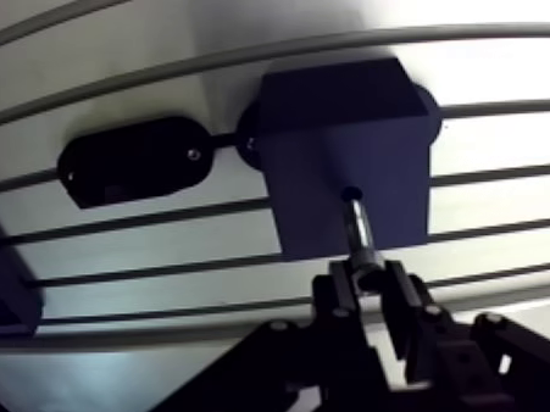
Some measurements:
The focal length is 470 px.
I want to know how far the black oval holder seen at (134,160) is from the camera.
roughly 26.4 cm
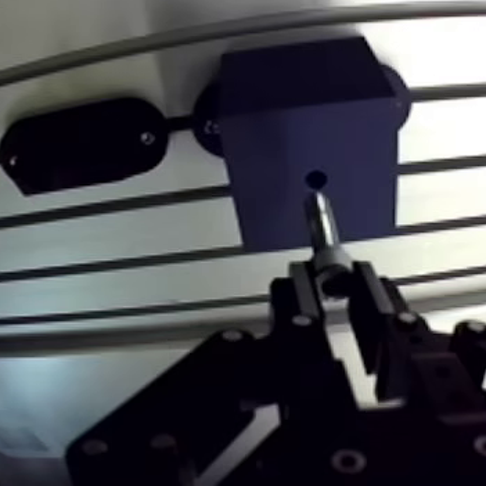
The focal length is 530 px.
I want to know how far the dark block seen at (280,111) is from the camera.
roughly 20.8 cm
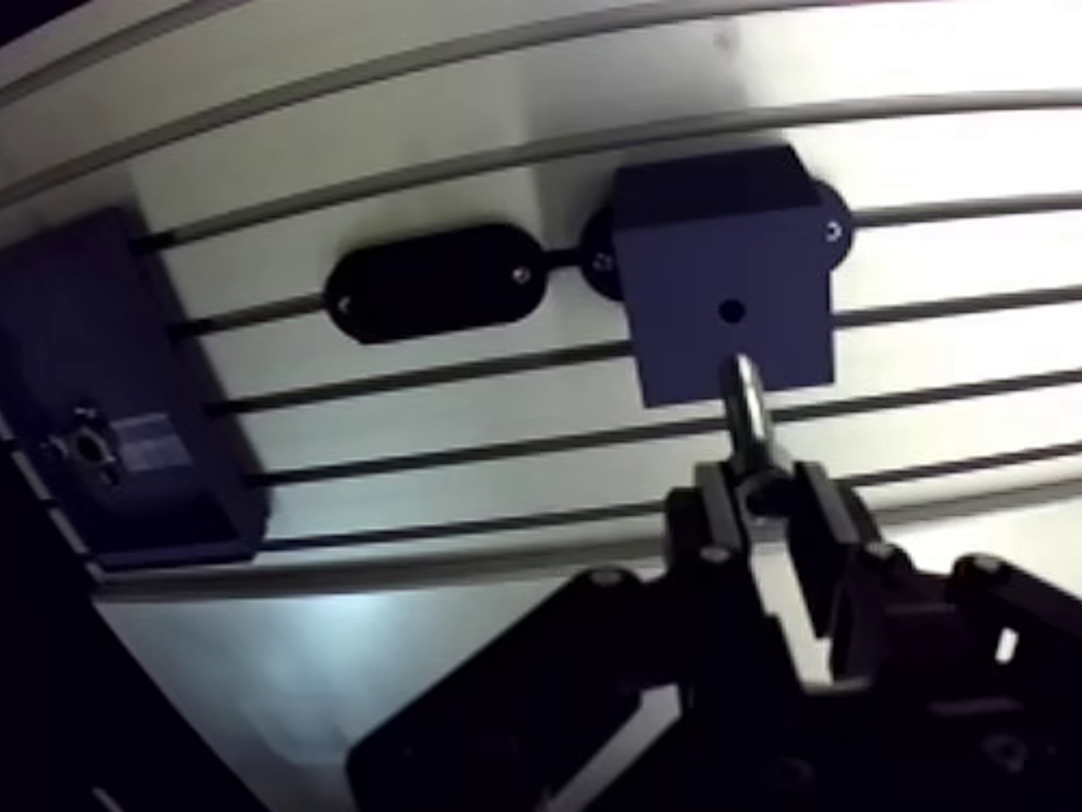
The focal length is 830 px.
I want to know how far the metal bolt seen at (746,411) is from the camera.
roughly 18.7 cm
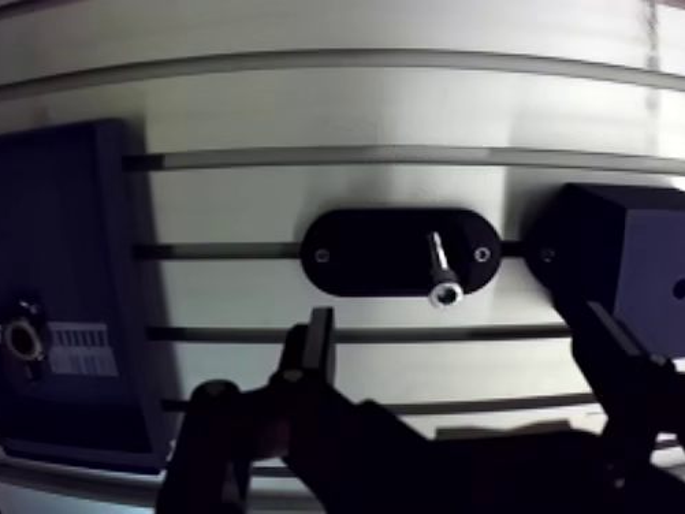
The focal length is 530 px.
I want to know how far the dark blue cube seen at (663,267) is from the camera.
roughly 20.8 cm
